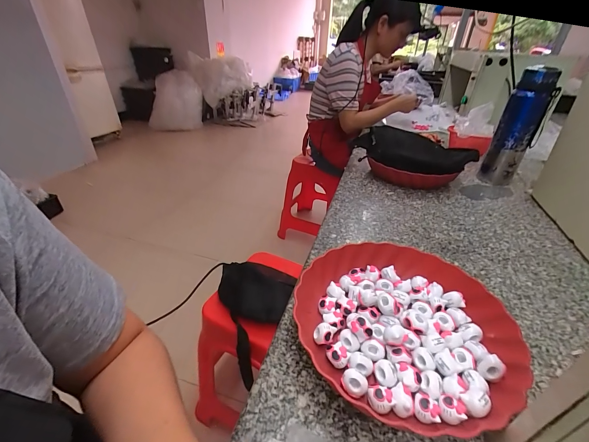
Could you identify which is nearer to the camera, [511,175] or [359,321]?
[359,321]

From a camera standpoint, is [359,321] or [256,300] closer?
[359,321]

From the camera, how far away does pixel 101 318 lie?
25.1 centimetres

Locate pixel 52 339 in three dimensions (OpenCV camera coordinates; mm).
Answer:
(-183, 90, 212)

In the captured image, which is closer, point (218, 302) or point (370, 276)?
point (370, 276)

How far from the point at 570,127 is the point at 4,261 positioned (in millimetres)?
897

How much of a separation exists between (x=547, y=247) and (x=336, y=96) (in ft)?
3.101

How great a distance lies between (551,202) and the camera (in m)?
0.680

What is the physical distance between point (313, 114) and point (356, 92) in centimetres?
30.0

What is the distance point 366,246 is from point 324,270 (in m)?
0.080

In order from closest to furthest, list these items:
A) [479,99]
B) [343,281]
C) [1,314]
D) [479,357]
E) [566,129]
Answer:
1. [1,314]
2. [479,357]
3. [343,281]
4. [566,129]
5. [479,99]

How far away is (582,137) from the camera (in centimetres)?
58.5

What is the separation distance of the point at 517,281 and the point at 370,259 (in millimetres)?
243

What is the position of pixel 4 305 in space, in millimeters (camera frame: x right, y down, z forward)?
(-169, 50, 163)

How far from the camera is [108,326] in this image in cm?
25.8

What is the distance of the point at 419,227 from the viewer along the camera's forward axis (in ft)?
1.853

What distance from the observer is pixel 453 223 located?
579mm

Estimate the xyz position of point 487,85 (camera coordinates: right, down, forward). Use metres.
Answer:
(0.696, -0.487, 1.005)

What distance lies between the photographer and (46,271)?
0.655 feet

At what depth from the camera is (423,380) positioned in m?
0.284

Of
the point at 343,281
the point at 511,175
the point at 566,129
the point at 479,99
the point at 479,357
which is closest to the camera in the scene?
the point at 479,357

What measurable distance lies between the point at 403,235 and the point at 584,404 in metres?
0.387

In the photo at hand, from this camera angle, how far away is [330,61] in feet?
3.797
